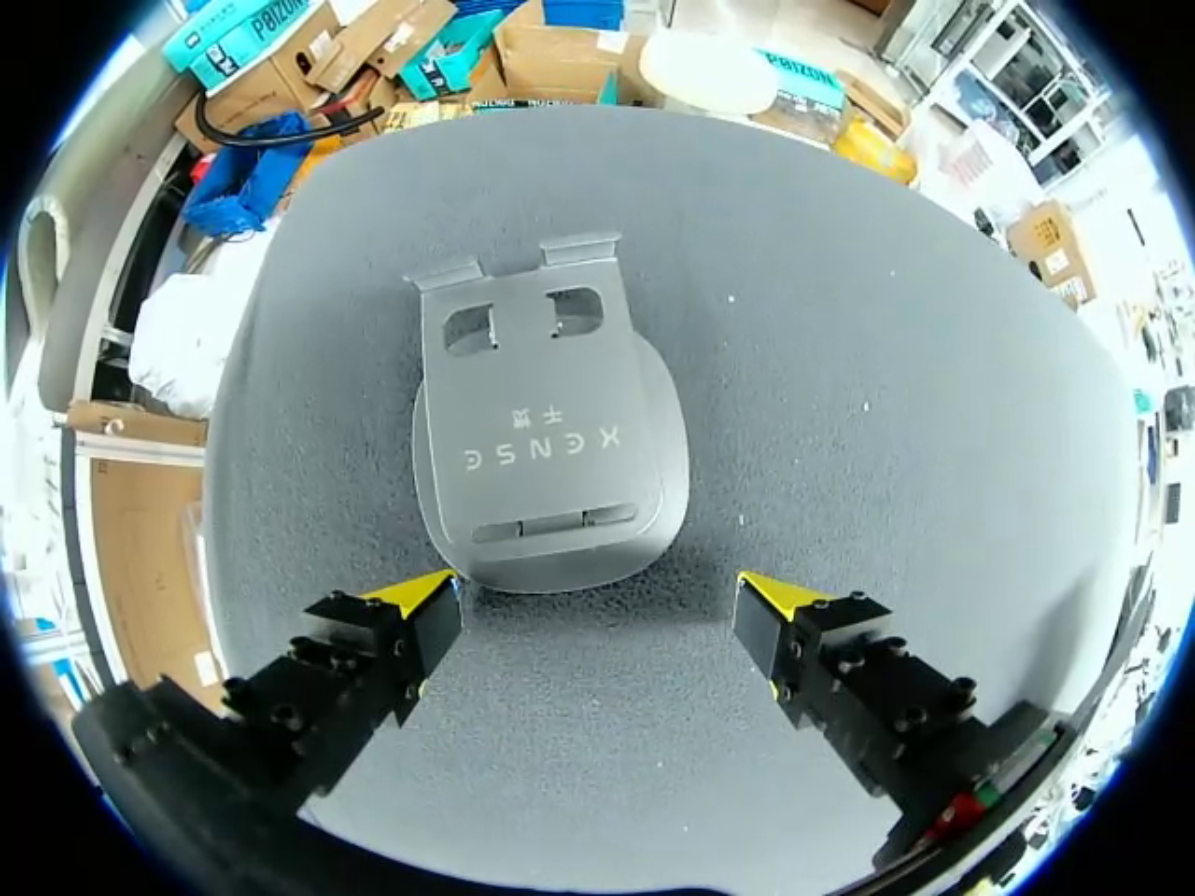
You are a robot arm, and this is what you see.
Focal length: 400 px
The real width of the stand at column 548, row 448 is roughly 82 millimetres.
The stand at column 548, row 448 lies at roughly 97 millimetres from the camera.
